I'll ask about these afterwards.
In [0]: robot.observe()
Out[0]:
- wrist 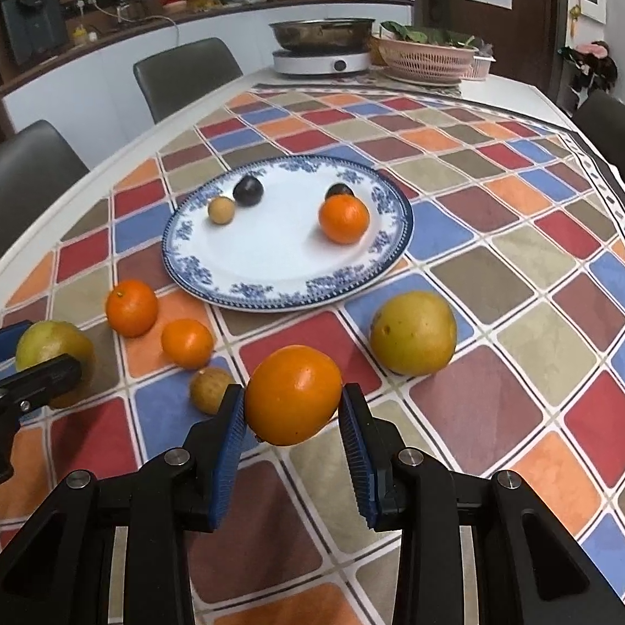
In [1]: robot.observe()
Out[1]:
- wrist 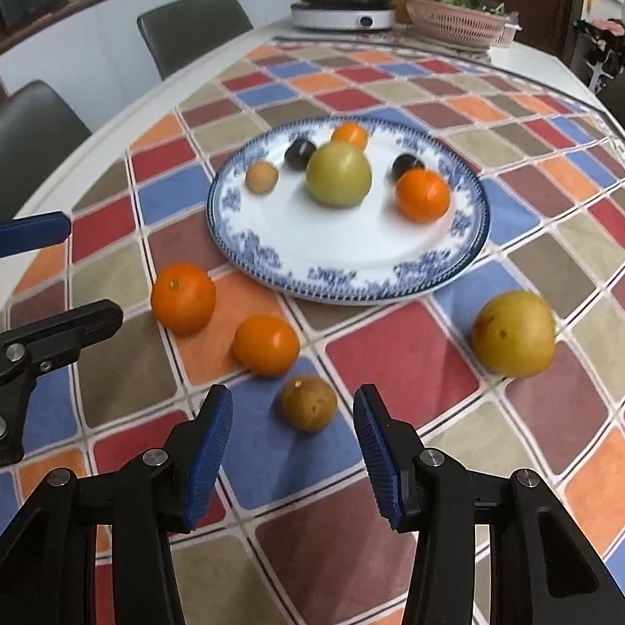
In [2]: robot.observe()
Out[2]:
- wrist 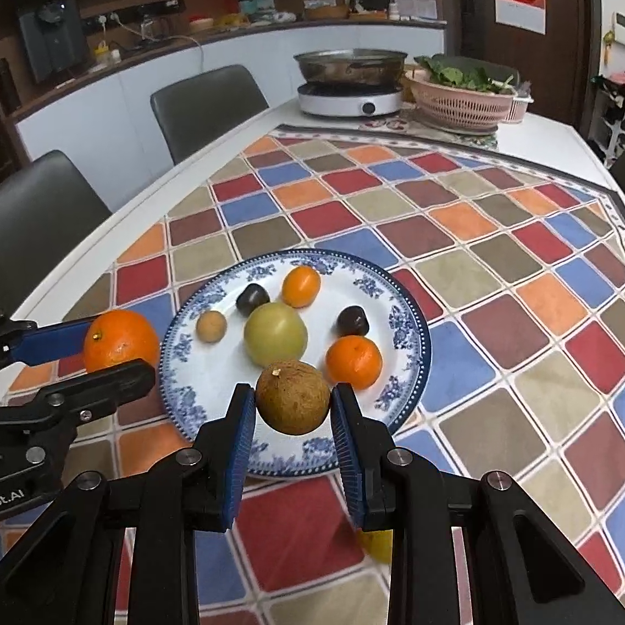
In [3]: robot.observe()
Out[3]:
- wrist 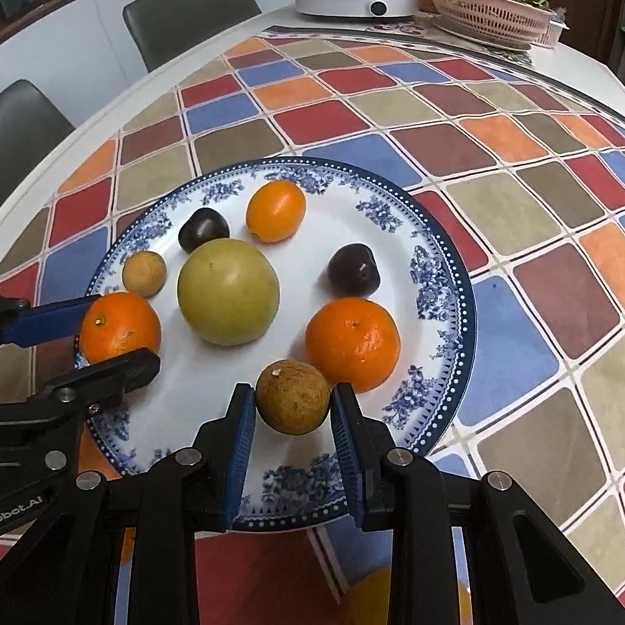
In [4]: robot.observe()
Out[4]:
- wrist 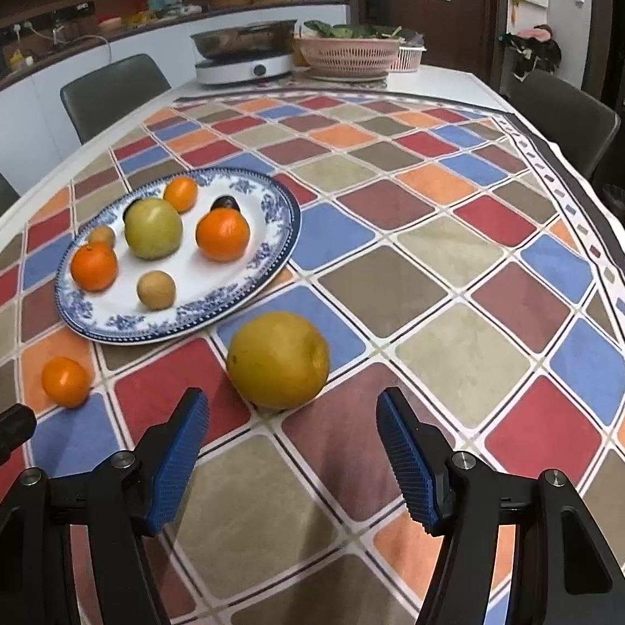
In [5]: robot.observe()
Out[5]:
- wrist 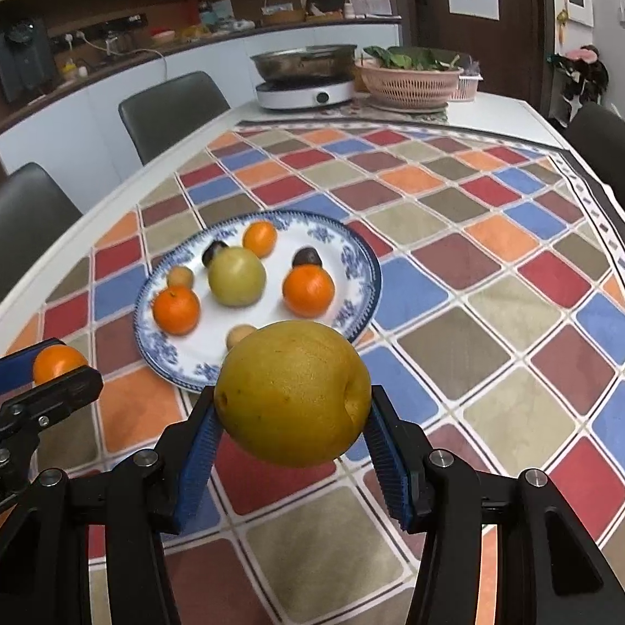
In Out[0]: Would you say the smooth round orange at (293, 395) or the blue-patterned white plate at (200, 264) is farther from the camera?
The blue-patterned white plate
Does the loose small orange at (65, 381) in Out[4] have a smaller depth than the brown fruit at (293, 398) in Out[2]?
No
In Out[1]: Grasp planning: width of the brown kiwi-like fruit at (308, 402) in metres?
0.028m
